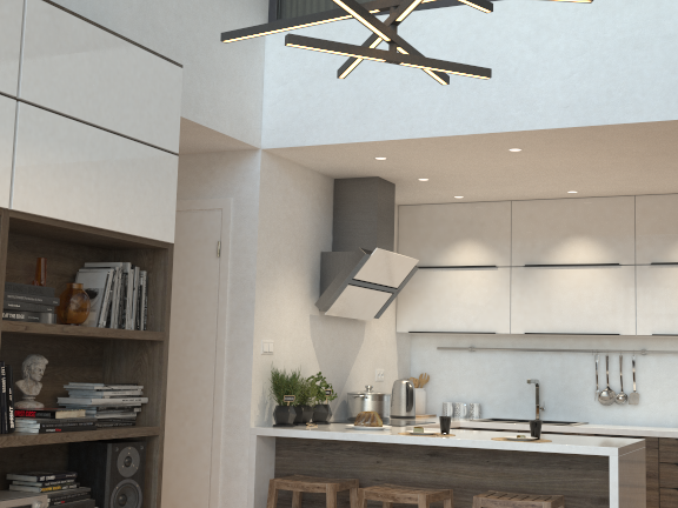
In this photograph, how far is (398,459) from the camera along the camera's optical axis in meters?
5.58

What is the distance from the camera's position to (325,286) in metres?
6.52

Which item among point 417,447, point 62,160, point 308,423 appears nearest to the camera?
point 62,160

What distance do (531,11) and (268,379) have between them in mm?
2472

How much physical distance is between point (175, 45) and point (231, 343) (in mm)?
1694

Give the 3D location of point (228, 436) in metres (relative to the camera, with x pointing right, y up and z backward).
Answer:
(-0.61, -1.01, -5.78)

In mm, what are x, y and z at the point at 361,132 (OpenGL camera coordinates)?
(124, 660, -5636)

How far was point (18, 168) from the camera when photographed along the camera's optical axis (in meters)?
3.64

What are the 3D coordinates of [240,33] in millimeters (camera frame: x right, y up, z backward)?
(-288, 647, -3048)

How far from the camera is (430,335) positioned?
25.9 feet

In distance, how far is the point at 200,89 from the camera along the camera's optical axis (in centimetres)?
534

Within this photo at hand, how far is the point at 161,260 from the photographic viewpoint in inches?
177

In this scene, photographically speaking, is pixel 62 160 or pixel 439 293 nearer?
pixel 62 160

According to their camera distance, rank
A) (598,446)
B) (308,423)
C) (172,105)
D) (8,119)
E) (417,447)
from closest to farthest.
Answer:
1. (8,119)
2. (172,105)
3. (598,446)
4. (417,447)
5. (308,423)

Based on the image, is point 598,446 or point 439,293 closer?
point 598,446

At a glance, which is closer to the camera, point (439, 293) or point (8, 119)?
point (8, 119)

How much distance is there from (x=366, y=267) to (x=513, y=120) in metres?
1.55

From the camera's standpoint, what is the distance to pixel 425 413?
7.83m

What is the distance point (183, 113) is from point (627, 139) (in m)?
2.28

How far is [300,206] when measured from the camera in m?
6.33

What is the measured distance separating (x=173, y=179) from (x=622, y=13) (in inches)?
92.7

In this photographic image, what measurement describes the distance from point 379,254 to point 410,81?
1283 millimetres

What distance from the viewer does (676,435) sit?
6.49m
